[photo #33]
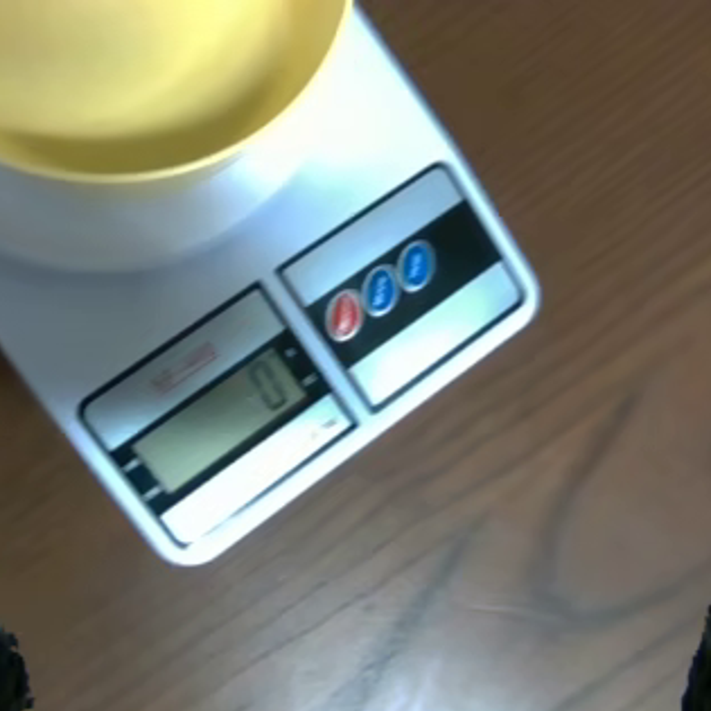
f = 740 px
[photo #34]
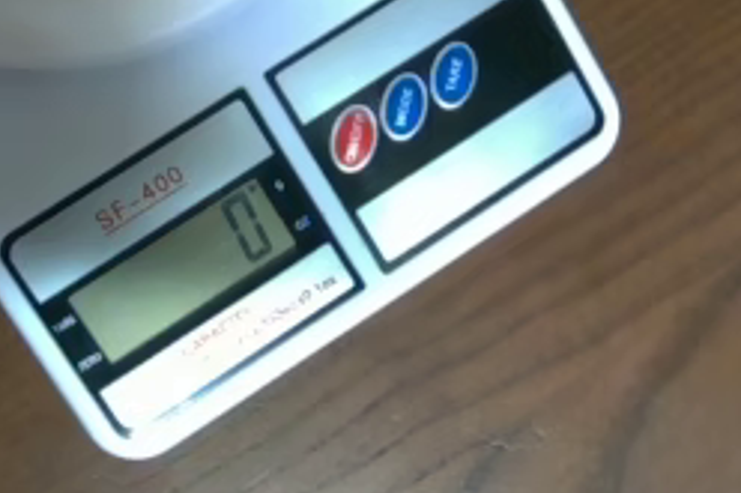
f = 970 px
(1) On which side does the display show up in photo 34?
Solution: left
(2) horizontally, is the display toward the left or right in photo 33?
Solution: left
